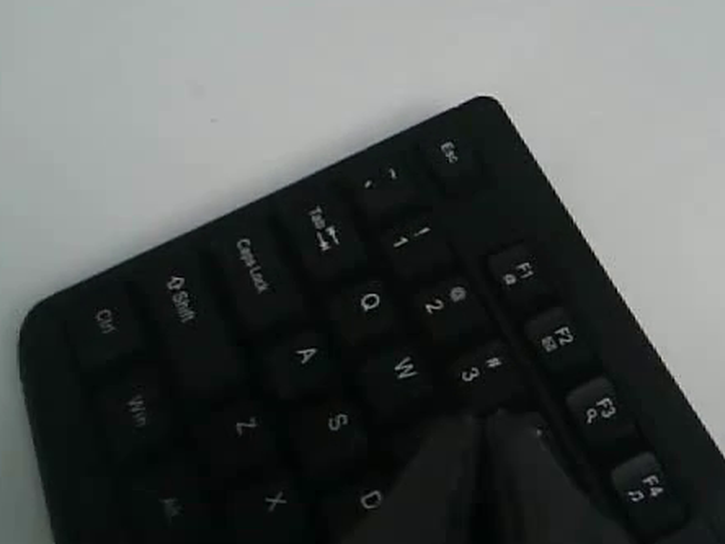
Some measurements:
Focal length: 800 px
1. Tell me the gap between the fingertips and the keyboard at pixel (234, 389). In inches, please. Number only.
3.6
